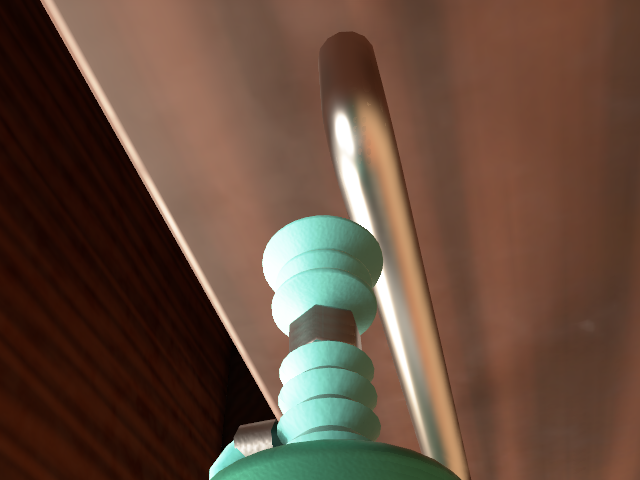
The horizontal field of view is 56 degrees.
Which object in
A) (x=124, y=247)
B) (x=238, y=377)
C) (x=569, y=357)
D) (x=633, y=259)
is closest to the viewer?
(x=633, y=259)

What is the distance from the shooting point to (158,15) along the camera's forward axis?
0.557 ft

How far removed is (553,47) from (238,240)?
124 millimetres

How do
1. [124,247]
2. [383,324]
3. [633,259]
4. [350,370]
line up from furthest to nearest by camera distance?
[124,247]
[633,259]
[383,324]
[350,370]

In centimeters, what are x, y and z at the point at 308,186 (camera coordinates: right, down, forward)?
(-0.4, -1.9, 20.9)

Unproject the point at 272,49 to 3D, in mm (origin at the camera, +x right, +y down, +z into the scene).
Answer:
(-14, -56, 177)

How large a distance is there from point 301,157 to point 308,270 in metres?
0.099

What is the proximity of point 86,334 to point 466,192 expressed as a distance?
90.2 cm

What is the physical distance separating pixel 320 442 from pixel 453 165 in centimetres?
15.1

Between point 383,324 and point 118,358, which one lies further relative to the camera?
point 118,358

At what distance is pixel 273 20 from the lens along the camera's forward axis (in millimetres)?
172

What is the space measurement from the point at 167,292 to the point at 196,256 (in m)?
1.151

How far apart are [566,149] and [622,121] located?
19 millimetres

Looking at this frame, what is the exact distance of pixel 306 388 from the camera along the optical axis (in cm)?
9.3

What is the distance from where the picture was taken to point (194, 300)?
1482 millimetres

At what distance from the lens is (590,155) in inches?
8.06

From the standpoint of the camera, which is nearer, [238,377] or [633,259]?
[633,259]

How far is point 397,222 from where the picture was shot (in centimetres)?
14.5

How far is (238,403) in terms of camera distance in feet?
4.948

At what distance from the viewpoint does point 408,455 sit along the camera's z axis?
70mm

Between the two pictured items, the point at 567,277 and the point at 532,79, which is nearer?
the point at 532,79

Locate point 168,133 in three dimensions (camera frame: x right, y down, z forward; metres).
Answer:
(-0.049, -0.034, 0.194)

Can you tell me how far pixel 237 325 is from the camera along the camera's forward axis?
0.253 meters
